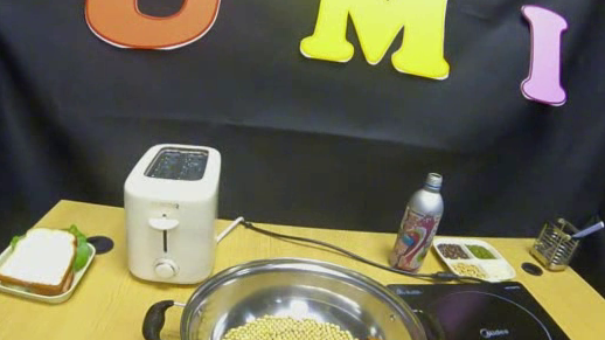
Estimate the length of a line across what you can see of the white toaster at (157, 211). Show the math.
True span ≈ 11.4 cm
Edges: (124, 209), (216, 217)
Span in pixels = sqrt((216 - 124)^2 + (217 - 209)^2) = 92 px
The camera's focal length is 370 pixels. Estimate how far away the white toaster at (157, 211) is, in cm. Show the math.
Distance = focal length * true span / span in pixels = 370 * 11.4 / 92 = 45.8 cm
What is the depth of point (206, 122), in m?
0.708
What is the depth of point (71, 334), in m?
0.345
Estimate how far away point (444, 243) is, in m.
0.636
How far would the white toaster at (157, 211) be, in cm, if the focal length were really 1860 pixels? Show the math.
Distance = focal length * true span / span in pixels = 1860 * 11.4 / 92 = 230.5 cm
